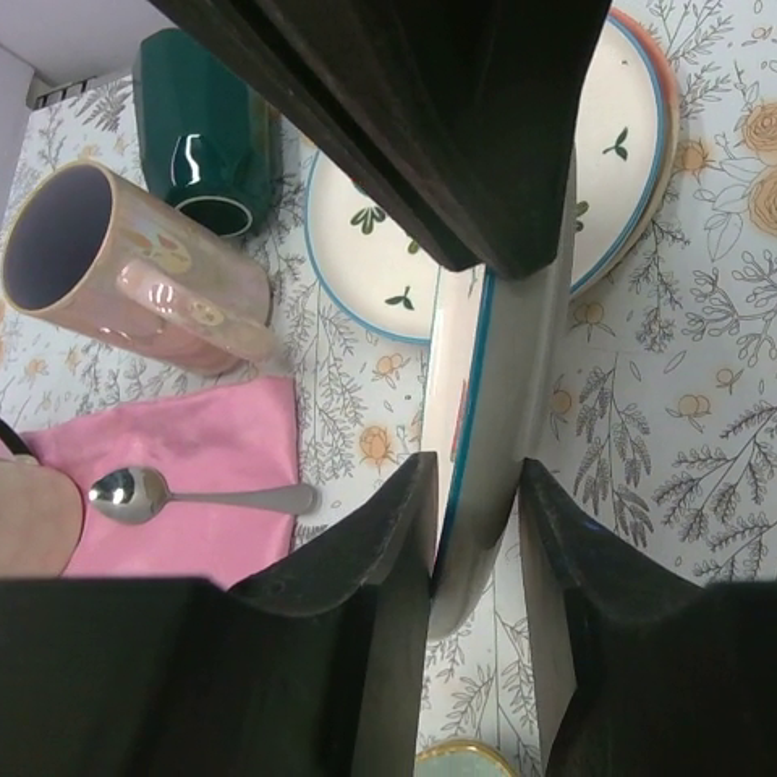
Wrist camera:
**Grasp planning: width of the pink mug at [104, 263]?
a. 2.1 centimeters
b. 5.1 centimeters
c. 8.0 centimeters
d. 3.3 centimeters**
c

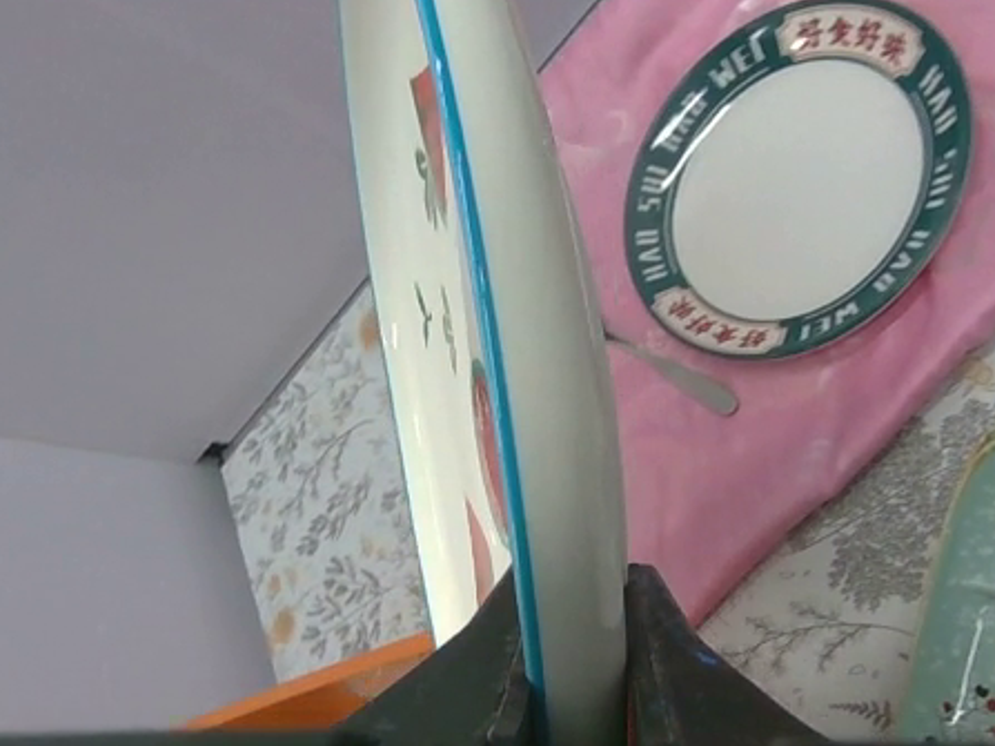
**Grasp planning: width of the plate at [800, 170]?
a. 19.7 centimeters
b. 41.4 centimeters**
a

